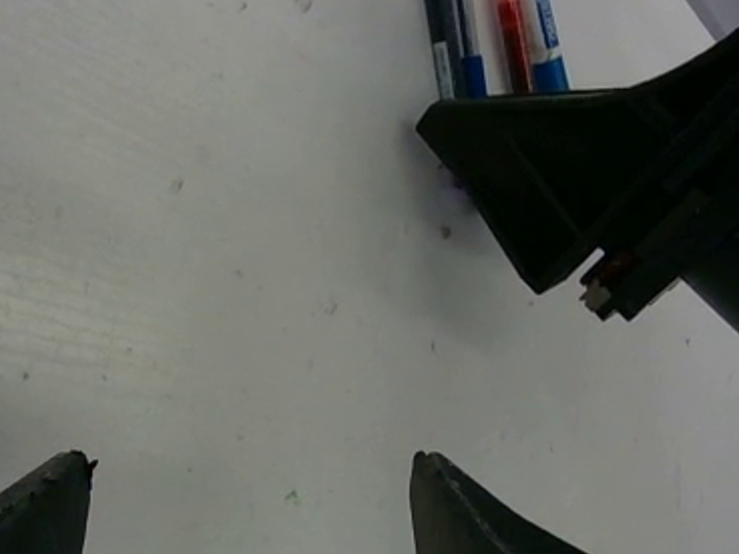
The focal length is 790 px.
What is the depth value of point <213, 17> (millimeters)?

About 244 millimeters.

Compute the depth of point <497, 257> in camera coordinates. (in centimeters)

About 35.2 centimeters.

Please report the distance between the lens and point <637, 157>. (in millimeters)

About 243 millimeters.

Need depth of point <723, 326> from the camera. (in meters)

About 0.541 meters.

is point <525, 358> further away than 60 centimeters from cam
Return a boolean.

False

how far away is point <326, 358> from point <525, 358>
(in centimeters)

About 12.6 centimeters.

